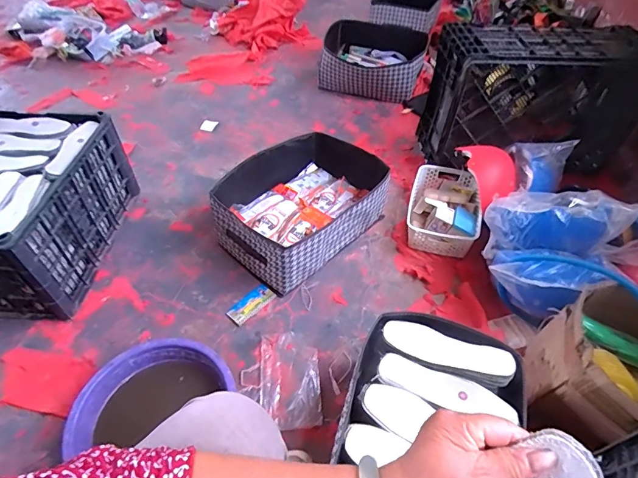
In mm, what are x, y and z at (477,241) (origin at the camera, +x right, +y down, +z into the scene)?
(422, 7, 1059)

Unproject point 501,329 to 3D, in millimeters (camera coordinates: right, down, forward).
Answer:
(434, 215, 947)

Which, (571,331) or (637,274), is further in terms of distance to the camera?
(637,274)

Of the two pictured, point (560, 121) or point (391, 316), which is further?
point (560, 121)

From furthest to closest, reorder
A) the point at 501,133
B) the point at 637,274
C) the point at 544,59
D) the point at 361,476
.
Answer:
the point at 501,133 → the point at 544,59 → the point at 637,274 → the point at 361,476

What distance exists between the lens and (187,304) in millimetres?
1012

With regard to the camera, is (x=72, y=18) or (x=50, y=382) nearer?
(x=50, y=382)

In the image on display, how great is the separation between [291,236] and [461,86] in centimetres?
63.3

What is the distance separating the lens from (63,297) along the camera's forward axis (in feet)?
3.108

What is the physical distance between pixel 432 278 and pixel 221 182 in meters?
0.624

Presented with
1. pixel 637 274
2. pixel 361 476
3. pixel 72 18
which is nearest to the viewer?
pixel 361 476

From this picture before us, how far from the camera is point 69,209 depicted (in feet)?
3.199

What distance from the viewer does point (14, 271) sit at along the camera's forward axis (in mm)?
849

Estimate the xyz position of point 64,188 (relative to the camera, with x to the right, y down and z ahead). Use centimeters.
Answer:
(-60.3, -11.9, 94.5)

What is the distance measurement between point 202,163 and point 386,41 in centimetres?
120.4

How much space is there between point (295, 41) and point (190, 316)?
1.635 m

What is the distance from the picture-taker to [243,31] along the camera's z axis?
207.3 centimetres

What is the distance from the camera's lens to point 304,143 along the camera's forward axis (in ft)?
4.006

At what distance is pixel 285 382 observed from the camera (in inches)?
34.30

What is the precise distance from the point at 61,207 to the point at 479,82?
3.708 ft

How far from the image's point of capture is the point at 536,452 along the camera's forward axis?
0.268 metres

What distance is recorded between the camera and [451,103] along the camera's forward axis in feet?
3.824

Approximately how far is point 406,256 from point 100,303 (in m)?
0.817
